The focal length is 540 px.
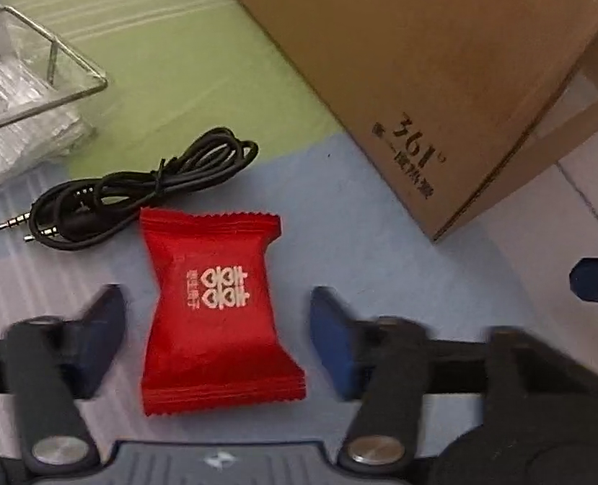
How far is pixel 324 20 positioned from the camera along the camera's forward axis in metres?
0.212

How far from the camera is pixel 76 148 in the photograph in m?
0.199

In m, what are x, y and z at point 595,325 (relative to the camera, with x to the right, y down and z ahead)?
(0.137, 0.041, 0.224)

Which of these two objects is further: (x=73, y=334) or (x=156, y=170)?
(x=156, y=170)

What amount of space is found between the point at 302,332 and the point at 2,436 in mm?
104

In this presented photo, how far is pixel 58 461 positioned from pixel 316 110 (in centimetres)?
20.2

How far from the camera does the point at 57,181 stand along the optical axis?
190 millimetres

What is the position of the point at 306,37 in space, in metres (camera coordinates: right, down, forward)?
(0.004, -0.089, 0.228)

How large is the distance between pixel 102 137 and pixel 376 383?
0.163m

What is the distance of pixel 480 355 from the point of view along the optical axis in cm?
9.4

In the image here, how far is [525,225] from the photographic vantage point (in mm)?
240

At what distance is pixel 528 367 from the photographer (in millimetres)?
92

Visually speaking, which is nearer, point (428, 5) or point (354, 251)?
point (428, 5)

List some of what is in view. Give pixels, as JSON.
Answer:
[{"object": "wire rack", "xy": [28, 76]}, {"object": "coiled black cable", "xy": [143, 187]}]

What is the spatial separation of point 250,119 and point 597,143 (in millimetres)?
206

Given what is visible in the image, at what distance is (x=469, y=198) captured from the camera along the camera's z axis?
19.4cm

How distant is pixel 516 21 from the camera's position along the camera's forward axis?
0.140m

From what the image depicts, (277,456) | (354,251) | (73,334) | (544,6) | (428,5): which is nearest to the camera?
(277,456)
